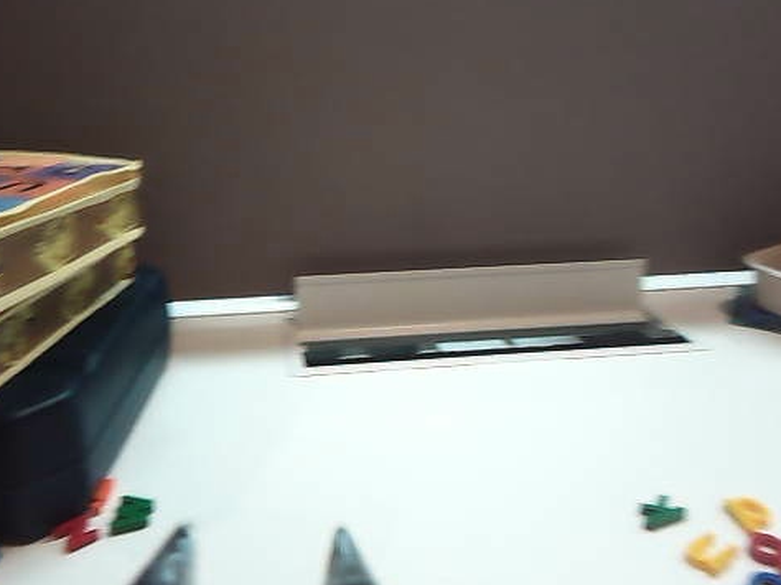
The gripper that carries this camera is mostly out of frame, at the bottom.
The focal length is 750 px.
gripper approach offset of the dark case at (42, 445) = 26.6 cm
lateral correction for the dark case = left
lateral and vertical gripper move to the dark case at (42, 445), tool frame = 16.4 cm to the left / 23.0 cm down
